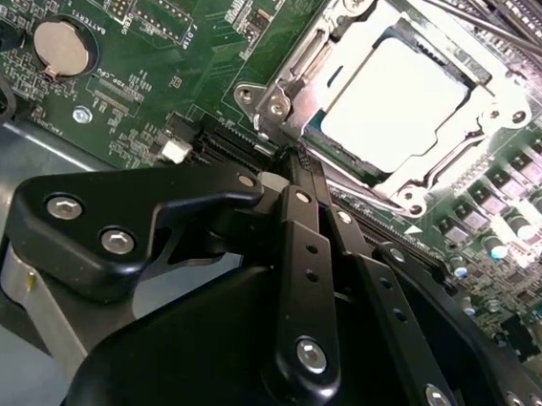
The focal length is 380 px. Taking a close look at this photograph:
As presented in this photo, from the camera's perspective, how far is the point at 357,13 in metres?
0.128

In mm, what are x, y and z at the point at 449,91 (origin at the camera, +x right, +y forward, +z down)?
(67, 139, -42)

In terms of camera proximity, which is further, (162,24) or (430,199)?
(430,199)

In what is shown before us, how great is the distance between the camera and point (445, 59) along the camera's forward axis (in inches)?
5.34

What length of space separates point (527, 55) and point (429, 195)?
0.066 metres

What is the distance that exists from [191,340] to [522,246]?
0.186m

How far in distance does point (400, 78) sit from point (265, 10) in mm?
55

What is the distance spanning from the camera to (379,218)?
18.2 centimetres

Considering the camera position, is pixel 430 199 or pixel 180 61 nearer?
pixel 180 61

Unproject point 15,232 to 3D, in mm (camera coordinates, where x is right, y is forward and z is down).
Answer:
(-48, 71, 6)

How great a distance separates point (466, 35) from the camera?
0.440ft

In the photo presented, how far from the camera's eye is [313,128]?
0.502 ft

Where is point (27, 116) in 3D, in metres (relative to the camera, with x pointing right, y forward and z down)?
(-0.103, 0.158, -0.037)

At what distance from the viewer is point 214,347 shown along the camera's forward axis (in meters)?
0.067

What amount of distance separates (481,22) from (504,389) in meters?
0.118

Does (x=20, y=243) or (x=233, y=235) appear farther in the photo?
(x=233, y=235)

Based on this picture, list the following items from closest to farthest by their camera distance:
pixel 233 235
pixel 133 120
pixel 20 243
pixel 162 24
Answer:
pixel 20 243, pixel 233 235, pixel 162 24, pixel 133 120

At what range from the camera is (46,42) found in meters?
0.138

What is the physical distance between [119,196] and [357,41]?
9.7 cm

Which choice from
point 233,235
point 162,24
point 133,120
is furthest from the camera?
point 133,120

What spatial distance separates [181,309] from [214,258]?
0.142 feet

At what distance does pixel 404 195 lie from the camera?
6.66 inches

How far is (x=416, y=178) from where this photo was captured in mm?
165
